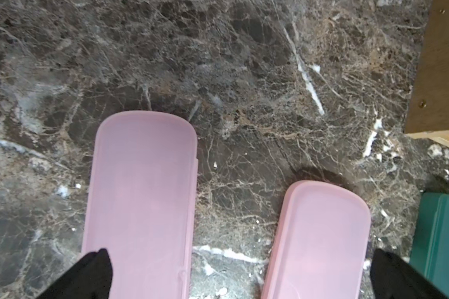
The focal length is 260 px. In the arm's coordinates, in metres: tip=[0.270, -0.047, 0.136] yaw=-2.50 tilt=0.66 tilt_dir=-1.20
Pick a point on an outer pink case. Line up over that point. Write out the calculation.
Outer pink case: at (144, 164)
Spot straight below the gripper: (214, 207)
Gap right in the image: about -0.053 m
Gap up in the image: about 0.034 m
Image right, in the arm's axes = (cos(yaw), sin(yaw)) = (cos(-2.50), sin(-2.50)) = (-0.801, -0.598)
Image up, in the arm's axes = (-sin(yaw), cos(yaw)) = (0.598, -0.801)
Move = gap right * image right + gap up * image up = -0.053 * (-0.801, -0.598) + 0.034 * (0.598, -0.801) = (0.063, 0.004) m
New position = tip + move = (0.270, -0.047) + (0.063, 0.004) = (0.333, -0.043) m
Distance to move = sqrt(0.063^2 + 0.004^2) = 0.063 m
Lined up before the move (within 0.02 m)? 0.063 >= 0.02, so no
